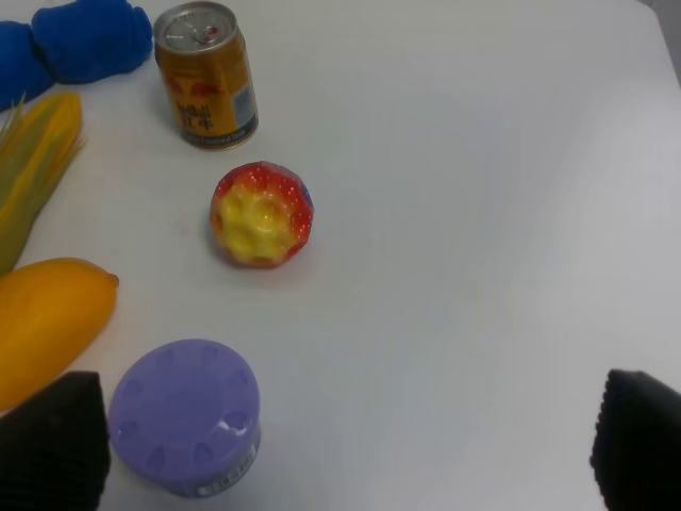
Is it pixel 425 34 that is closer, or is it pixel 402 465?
pixel 402 465

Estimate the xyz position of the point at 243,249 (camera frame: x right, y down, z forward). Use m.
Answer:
(-0.061, -0.006, 0.409)

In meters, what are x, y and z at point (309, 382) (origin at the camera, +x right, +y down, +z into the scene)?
(-0.018, 0.075, 0.390)

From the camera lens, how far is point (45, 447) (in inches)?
3.64

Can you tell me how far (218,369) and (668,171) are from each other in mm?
364

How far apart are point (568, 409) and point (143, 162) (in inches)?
14.09

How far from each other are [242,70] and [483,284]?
0.222 m

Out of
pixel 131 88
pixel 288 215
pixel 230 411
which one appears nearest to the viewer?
pixel 230 411

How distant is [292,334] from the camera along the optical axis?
1.348 ft

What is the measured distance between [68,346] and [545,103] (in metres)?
0.404

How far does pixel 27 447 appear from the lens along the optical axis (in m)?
0.088

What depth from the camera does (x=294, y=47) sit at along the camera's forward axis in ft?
1.956

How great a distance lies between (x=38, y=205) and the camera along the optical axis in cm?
45.2

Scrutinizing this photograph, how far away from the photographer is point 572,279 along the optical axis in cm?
42.7

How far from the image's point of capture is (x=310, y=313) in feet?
1.379

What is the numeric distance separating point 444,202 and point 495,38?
207 millimetres

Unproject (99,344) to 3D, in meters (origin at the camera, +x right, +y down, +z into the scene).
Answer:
(-0.151, 0.054, 0.410)

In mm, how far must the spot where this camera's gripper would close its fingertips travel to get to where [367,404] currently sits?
266

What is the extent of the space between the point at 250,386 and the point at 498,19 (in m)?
0.451

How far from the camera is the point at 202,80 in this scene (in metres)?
0.435

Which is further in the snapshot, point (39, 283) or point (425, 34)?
point (425, 34)

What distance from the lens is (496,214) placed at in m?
0.464

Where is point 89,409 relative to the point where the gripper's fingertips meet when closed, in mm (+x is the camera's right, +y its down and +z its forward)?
(-46, -6, -12)

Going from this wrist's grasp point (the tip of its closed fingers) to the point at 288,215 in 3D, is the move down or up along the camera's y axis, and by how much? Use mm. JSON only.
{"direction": "up", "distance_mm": 58}

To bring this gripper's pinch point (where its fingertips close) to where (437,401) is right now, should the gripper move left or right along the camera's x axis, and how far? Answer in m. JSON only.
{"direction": "right", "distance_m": 0.054}

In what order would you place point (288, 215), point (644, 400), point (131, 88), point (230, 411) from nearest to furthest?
point (644, 400) → point (230, 411) → point (288, 215) → point (131, 88)

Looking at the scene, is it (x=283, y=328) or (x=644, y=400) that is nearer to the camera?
(x=644, y=400)
